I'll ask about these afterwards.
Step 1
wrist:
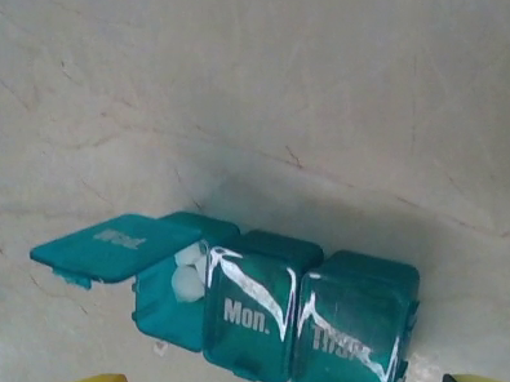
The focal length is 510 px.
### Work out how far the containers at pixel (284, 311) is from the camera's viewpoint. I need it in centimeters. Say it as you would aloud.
Fourteen centimetres

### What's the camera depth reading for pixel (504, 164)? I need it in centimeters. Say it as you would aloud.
Thirteen centimetres

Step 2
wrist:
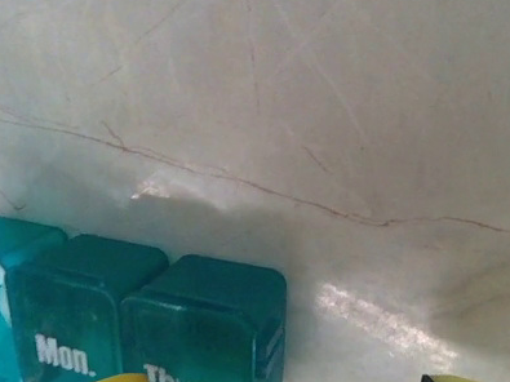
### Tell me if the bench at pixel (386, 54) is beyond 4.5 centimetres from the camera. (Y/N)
Y

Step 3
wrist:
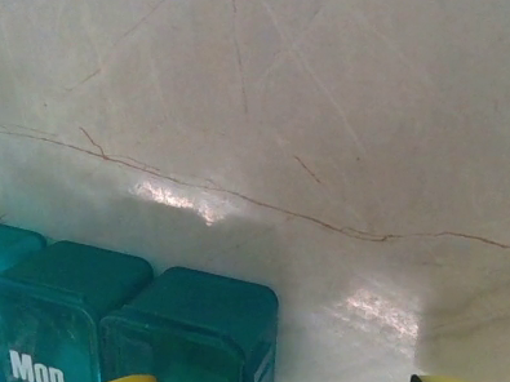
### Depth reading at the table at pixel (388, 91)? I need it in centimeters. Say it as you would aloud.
Eight centimetres

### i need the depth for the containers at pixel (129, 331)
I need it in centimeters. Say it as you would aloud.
Nine centimetres

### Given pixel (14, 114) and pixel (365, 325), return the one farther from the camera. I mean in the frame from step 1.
Pixel (14, 114)

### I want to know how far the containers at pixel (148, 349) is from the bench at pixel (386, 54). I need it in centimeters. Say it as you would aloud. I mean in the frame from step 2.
Seven centimetres

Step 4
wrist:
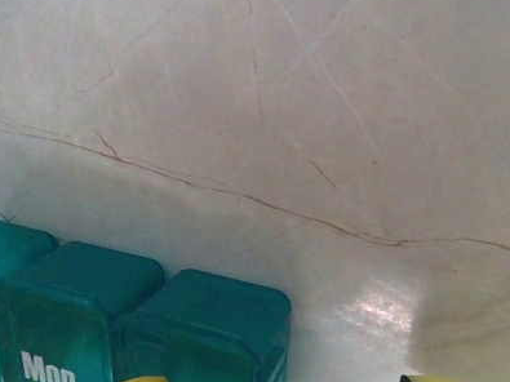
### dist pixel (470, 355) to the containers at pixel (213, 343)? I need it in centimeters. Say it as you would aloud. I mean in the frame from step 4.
Five centimetres

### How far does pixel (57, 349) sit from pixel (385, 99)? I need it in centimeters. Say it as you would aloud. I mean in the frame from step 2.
Eight centimetres

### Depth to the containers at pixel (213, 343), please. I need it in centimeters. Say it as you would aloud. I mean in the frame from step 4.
Nine centimetres

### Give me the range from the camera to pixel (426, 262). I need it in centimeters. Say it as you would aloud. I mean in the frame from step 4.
Nine centimetres

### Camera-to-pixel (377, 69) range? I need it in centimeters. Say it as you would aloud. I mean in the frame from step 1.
Fourteen centimetres

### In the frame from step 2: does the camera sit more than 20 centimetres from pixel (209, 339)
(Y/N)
N

